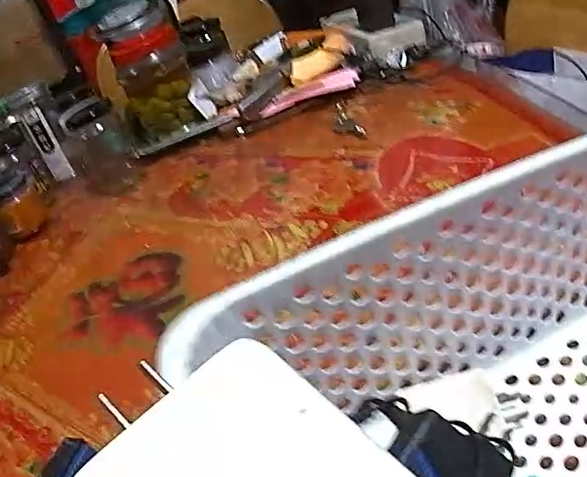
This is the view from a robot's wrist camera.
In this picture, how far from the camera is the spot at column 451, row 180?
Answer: It's roughly 45.7 cm from the lens.
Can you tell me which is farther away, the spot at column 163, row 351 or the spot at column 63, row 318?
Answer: The spot at column 63, row 318 is farther.
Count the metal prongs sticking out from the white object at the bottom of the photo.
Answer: There are two metal prongs.
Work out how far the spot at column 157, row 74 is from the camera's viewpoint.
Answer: The depth is 62.8 cm.
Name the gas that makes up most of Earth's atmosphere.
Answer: Nitrogen makes up most of Earth's atmosphere.
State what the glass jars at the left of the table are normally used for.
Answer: Storing food
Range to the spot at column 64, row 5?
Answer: The camera is 103.3 cm from the spot at column 64, row 5.
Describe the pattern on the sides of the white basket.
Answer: Rows of small holes
